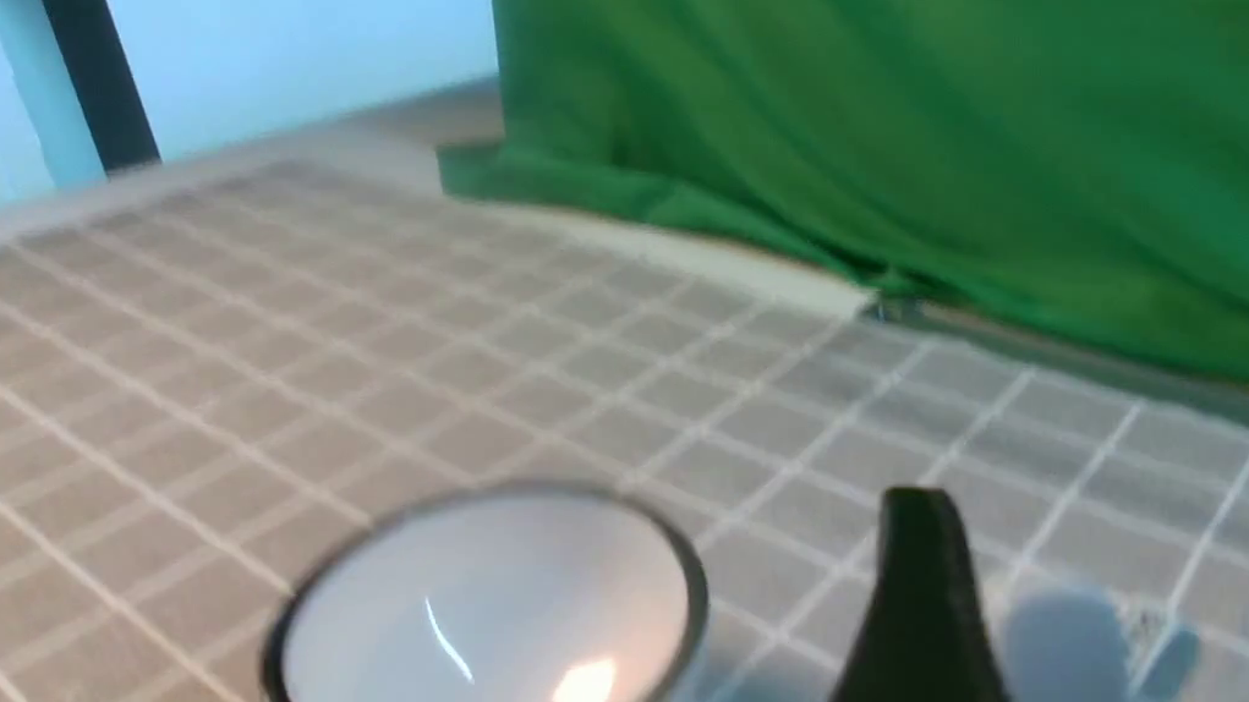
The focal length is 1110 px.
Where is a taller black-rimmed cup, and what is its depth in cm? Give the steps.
Pixel: (518, 596)
Edges: (297, 591), (706, 591)
Apparent size = 706 - 297 = 409 px
True size: about 11.2 cm
Distance = focal length * true size / apparent size = 1110 * 11.2 / 409 = 30.4 cm
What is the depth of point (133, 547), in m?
0.409
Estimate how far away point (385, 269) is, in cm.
63.2
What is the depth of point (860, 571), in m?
0.385
